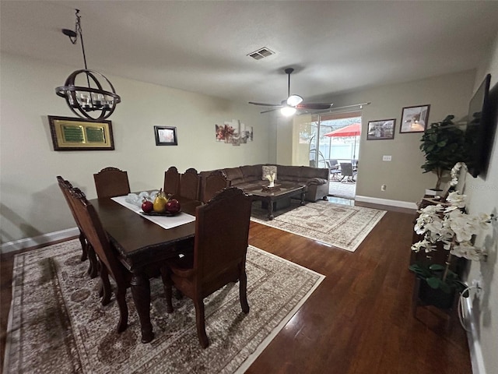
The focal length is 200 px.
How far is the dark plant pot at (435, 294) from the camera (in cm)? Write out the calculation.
Opposite edges: (418, 289), (454, 301)
Actual span ≈ 30.2 cm
Span in the image = √((454 - 418)² + (301 - 289)²) = 38 px
Depth = focal length · actual span / span in the image = 200 · 30.2 / 38 = 158.9 cm
